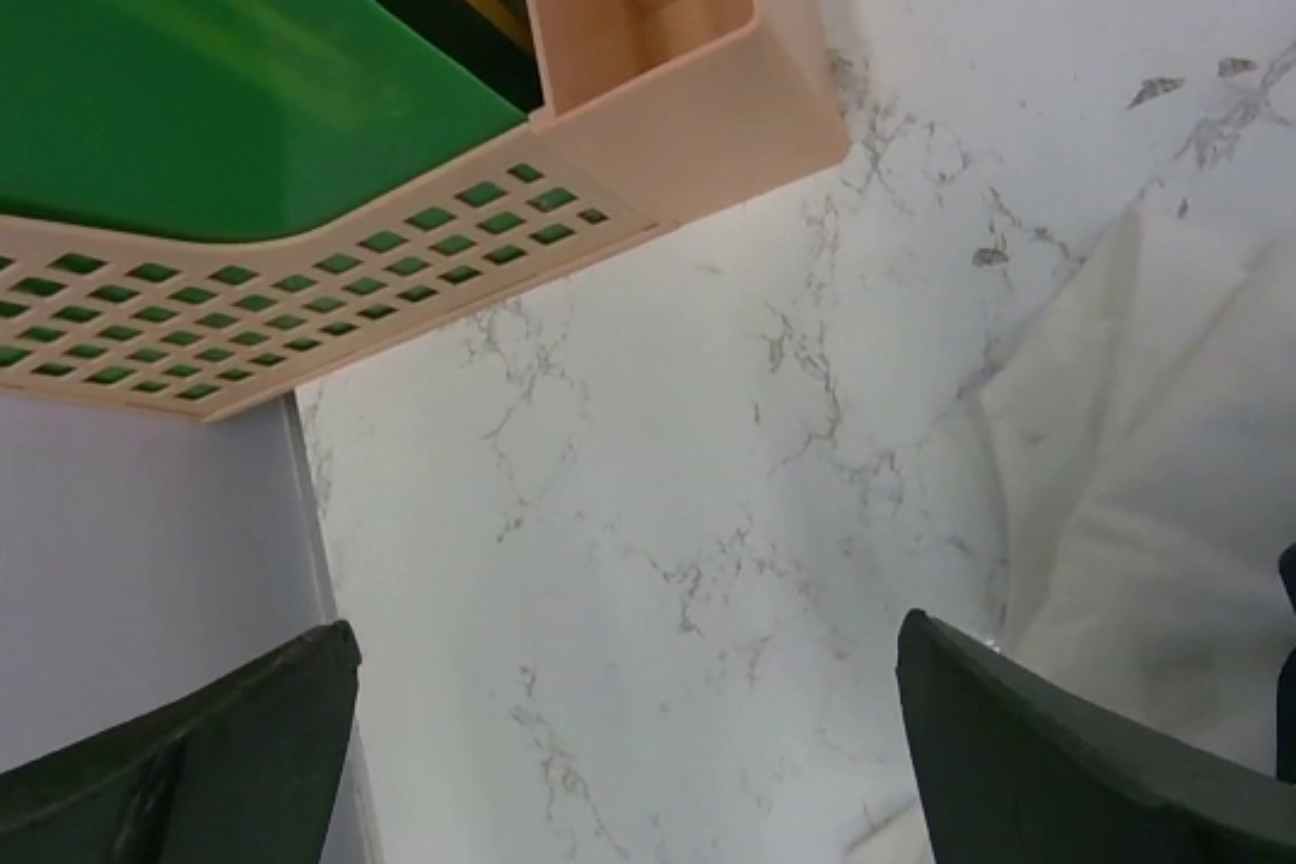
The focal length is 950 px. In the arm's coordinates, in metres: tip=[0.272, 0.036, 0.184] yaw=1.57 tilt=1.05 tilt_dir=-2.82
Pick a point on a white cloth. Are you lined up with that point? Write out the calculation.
White cloth: pixel (1186, 416)
Spot straight below the gripper: (893, 620)
Gap right in the picture ~ 0.084 m
Gap up in the picture ~ 0.057 m
Picture right, in the arm's axes = (cos(yaw), sin(yaw)) = (cos(1.57), sin(1.57)) = (0.001, 1.000)
Picture up, in the arm's axes = (-sin(yaw), cos(yaw)) = (-1.000, 0.001)
Move = gap right * picture right + gap up * picture up = 0.084 * (0.001, 1.000) + 0.057 * (-1.000, 0.001) = (-0.057, 0.084) m
Target = tip + move = (0.272, 0.036) + (-0.057, 0.084) = (0.215, 0.120) m
Length of the move = sqrt((-0.057)**2 + 0.084**2) = 0.102 m
Lined up (within 0.02 m)? 0.102 >= 0.02, so no
